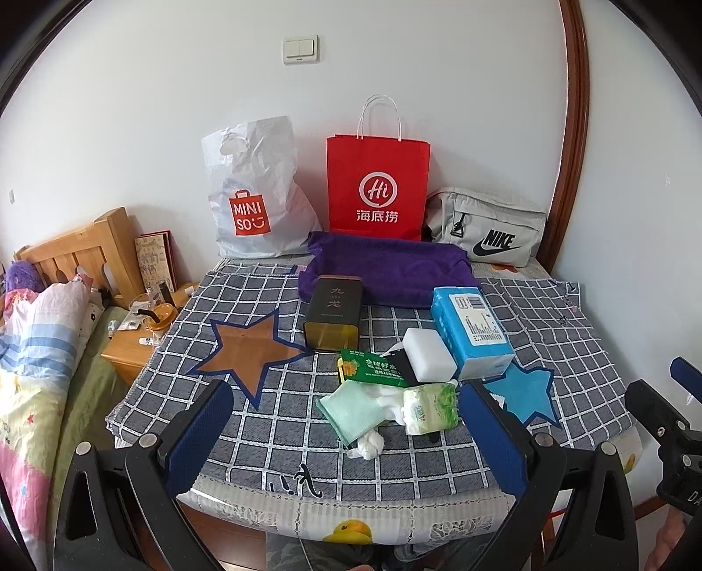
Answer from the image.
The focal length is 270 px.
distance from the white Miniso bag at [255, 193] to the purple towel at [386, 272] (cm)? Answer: ~32.0 cm.
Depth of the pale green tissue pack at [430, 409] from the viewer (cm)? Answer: ~27.8 cm.
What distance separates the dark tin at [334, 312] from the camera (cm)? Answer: ~38.3 cm.
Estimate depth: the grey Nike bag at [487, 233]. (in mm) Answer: ~584 mm.
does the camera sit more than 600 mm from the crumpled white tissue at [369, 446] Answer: No.
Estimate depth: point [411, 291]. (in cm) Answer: ~47.0 cm.
